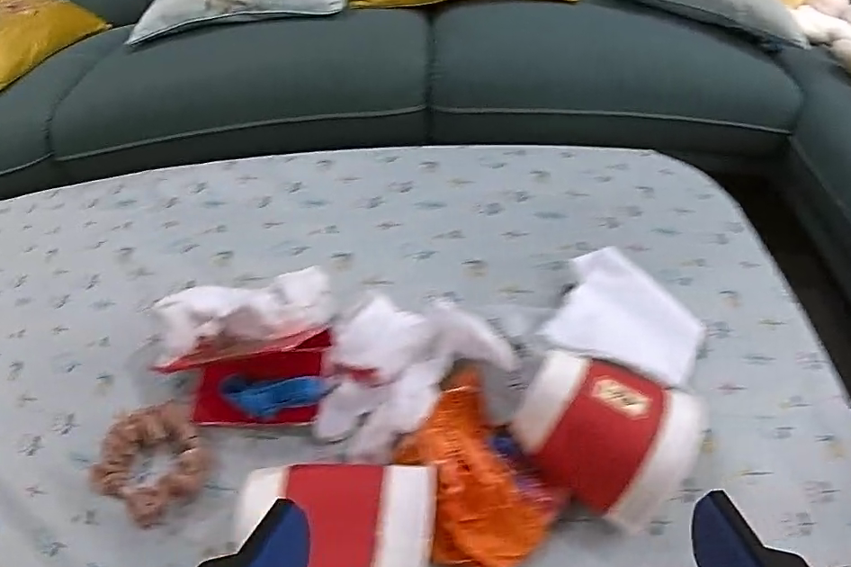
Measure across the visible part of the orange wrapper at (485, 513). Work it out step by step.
Physical span ≈ 8.4 cm
Endpoints: (423, 423), (520, 563)
Apparent span = √((520 − 423)² + (563 − 423)²) = 170 px
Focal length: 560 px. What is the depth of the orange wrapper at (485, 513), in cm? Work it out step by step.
Distance = focal length × physical span ÷ apparent span = 560 × 8.4 ÷ 170 = 27.7 cm
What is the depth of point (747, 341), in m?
0.370
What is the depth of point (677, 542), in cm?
27.4
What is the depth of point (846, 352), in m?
0.962
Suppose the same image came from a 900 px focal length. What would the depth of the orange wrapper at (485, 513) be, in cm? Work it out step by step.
Distance = focal length × physical span ÷ apparent span = 900 × 8.4 ÷ 170 = 44.5 cm
